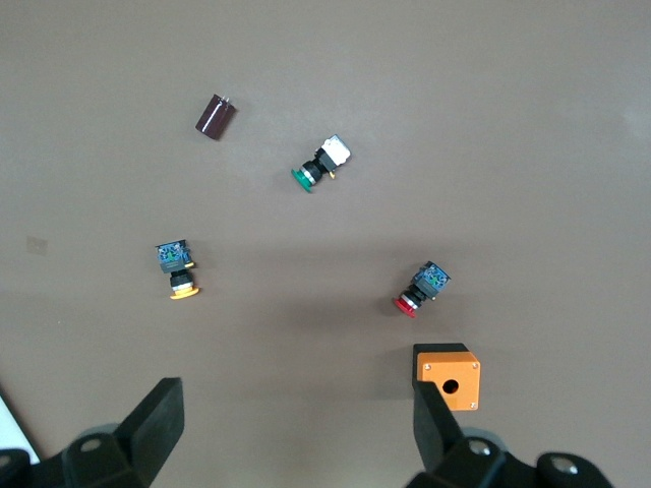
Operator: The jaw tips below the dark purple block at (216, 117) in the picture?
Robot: yes
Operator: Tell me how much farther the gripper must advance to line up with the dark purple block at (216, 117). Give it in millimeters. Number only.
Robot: 367
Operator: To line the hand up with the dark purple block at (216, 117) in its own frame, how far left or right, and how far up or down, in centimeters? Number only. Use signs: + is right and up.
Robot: -13.0, 18.4
